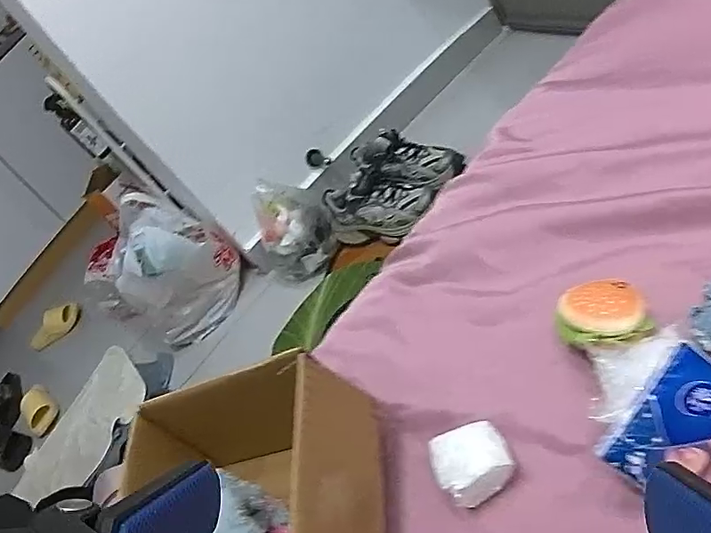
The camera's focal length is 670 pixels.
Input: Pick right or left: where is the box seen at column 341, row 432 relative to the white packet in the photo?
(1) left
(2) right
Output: 1
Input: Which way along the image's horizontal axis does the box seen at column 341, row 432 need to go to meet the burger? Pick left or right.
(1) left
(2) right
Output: 2
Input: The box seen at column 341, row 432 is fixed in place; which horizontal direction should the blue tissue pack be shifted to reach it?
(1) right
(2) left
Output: 2
